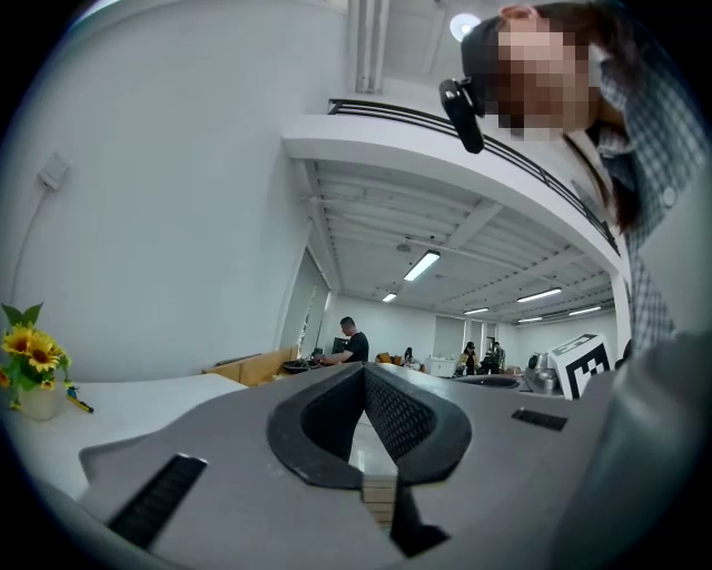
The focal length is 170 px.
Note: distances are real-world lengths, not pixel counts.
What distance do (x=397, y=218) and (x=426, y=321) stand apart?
456.3 cm

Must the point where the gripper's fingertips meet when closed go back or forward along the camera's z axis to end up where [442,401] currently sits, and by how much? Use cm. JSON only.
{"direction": "back", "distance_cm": 5.2}

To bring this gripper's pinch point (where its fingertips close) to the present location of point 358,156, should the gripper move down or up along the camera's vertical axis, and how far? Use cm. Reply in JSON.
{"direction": "up", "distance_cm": 104.8}

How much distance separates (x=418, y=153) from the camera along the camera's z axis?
101.2 cm

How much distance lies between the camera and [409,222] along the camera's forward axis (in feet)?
7.106

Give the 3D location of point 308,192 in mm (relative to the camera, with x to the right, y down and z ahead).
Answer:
(-557, -987, 1661)

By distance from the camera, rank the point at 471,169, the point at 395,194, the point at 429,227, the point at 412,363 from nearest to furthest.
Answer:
the point at 471,169, the point at 395,194, the point at 429,227, the point at 412,363

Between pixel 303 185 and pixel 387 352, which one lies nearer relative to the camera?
pixel 303 185

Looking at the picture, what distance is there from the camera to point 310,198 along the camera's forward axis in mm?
1708

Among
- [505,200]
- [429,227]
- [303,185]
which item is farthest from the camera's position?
[429,227]

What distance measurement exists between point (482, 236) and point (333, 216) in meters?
2.198

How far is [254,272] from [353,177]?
138.9 centimetres

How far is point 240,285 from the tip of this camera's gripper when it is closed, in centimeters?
126.3

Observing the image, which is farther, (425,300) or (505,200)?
(425,300)

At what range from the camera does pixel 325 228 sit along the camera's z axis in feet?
8.375

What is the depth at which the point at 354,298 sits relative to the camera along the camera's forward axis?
5.717 m

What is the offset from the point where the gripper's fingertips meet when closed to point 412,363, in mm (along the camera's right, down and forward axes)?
(1801, 2756, 5190)

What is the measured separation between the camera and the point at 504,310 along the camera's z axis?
454.2cm

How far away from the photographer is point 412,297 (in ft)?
18.050

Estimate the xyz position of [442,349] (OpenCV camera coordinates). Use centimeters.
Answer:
(301.2, 244.6, 551.5)

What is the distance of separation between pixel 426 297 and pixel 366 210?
408.2 cm

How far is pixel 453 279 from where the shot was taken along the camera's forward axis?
366.8cm

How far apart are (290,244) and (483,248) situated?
2810mm

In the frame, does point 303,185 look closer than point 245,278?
No

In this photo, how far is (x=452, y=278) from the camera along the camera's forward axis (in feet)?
11.969

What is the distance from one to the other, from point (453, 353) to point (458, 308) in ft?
5.567

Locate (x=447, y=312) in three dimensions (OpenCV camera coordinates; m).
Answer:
(3.280, 1.125, 5.767)
